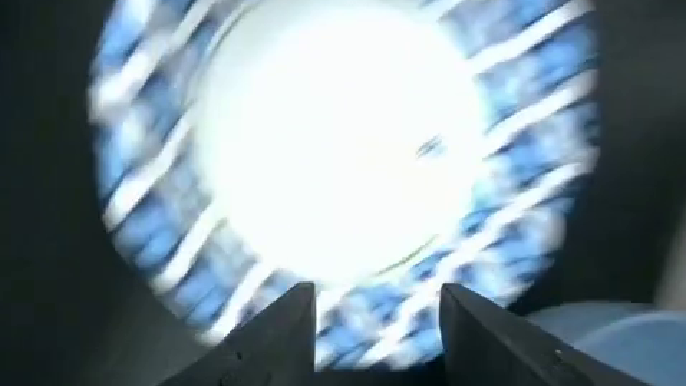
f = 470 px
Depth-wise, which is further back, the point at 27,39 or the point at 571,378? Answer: the point at 27,39
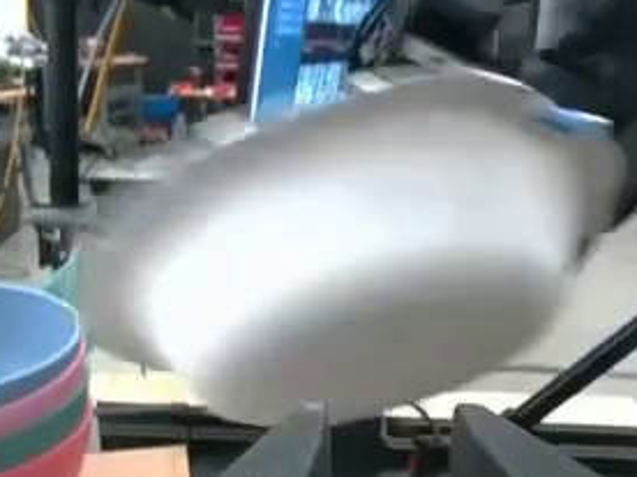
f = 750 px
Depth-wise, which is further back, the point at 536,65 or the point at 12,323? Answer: the point at 12,323
